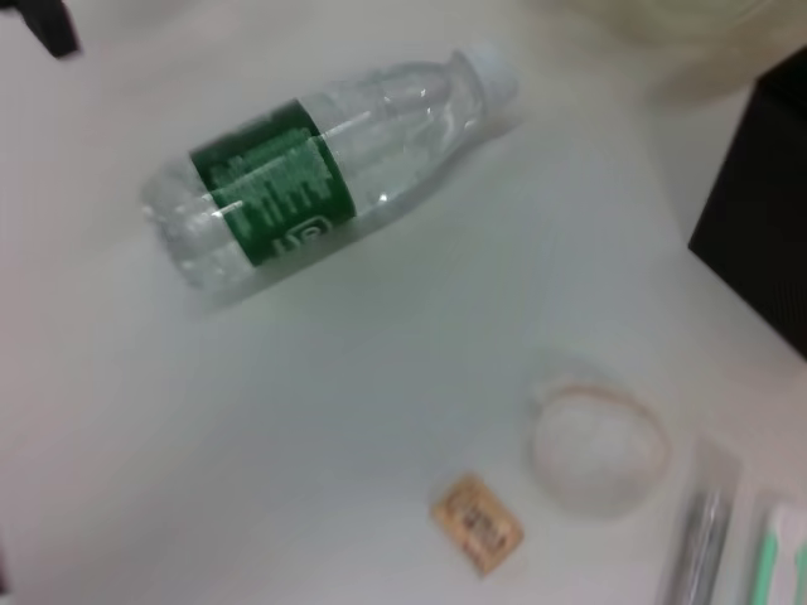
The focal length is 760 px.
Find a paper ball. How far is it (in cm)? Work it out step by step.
Location: (597, 445)
Endpoints: (540, 409), (651, 492)
Size in pixels = sqrt((651 - 540)^2 + (492 - 409)^2) = 139 px
Physical size: about 5.4 cm
Distance from the camera = focal length * physical size / size in pixels = 760 * 5.4 / 139 = 29.5 cm
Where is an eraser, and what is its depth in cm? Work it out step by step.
Location: (477, 524)
Endpoints: (448, 487), (506, 557)
Size in pixels = sqrt((506 - 448)^2 + (557 - 487)^2) = 91 px
Physical size: about 3.5 cm
Distance from the camera = focal length * physical size / size in pixels = 760 * 3.5 / 91 = 29.2 cm
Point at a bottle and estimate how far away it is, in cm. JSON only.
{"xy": [320, 165], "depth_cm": 33.6}
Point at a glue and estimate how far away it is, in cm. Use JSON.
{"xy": [696, 556], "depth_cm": 29.2}
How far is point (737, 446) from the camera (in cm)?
30.7
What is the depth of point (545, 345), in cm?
33.4
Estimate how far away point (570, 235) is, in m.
0.356
